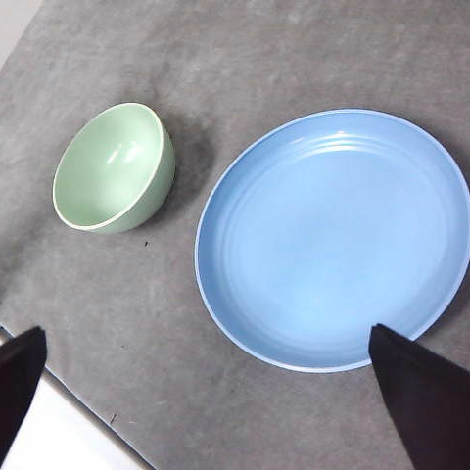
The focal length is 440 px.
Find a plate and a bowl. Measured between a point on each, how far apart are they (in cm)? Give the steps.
Plate: pixel (336, 238), depth ≈ 32.9 cm
Bowl: pixel (114, 166), depth ≈ 48.6 cm
Offset in the image plane ≈ 21.3 cm
Depth offset = 48.6 - 32.9 = 15.7 cm
Straight-line distance = √(offset in the image plane² + depth offset²) = √(21.3² + 15.7²) = 26.5 cm
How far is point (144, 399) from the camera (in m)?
0.368
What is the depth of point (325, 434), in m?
0.290
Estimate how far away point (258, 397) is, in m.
0.321
